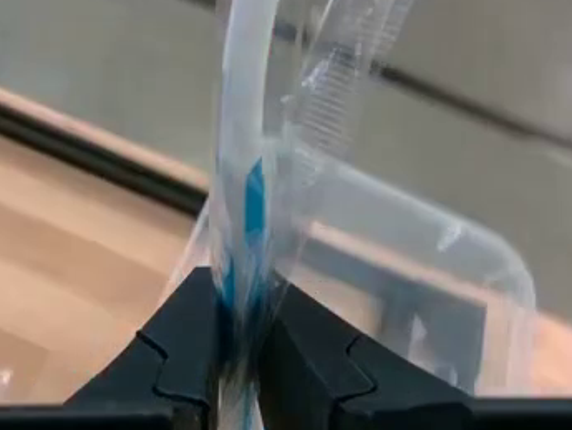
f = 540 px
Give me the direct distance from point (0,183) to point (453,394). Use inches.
16.3 inches.
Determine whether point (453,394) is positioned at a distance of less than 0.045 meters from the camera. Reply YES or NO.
NO.
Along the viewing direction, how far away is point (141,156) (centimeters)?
43.2 centimeters.
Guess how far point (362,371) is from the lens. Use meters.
0.068 meters.
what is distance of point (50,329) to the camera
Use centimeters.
36.7 centimeters.
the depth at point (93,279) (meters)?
0.391 meters.
